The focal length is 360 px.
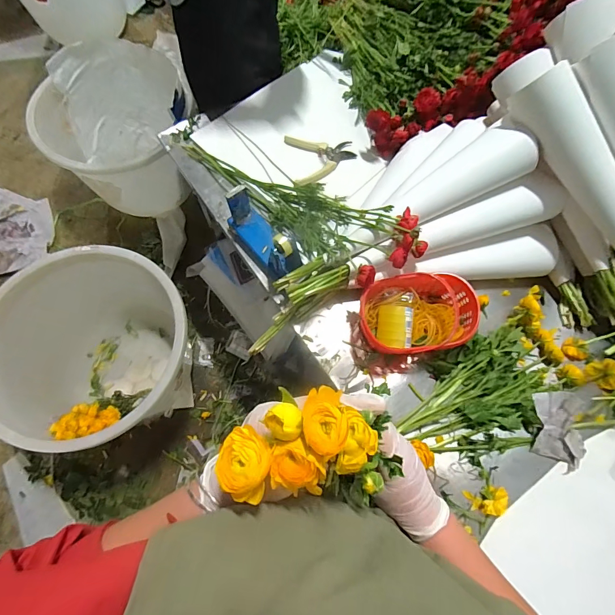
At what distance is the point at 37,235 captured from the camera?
1.65 metres

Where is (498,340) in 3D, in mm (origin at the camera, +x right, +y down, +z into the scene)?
(353, 61, 673)

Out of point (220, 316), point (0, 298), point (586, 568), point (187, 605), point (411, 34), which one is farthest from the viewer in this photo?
point (220, 316)

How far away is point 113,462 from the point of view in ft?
4.32

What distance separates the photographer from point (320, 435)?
0.711 ft

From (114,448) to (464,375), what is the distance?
1.25m

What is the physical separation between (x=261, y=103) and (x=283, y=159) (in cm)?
19.8

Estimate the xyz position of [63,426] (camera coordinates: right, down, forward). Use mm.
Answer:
(-648, 316, 968)

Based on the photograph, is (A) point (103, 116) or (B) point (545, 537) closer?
(B) point (545, 537)

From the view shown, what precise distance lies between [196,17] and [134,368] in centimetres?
117.3

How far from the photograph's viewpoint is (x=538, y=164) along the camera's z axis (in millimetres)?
646

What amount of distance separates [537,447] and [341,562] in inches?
21.34

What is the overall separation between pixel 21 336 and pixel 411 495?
1.28 m

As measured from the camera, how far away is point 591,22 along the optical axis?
59.6 centimetres

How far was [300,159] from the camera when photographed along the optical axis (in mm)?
836

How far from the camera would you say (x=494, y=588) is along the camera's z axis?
0.36m

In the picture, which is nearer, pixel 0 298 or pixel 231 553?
pixel 231 553

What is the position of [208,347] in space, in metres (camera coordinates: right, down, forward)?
(-0.406, 0.164, 1.494)

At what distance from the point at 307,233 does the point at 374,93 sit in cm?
42.2

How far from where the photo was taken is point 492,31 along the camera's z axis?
80.6 cm

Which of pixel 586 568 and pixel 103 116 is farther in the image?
pixel 103 116

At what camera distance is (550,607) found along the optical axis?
56.9 centimetres

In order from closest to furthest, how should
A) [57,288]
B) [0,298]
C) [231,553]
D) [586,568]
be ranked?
[231,553], [586,568], [0,298], [57,288]
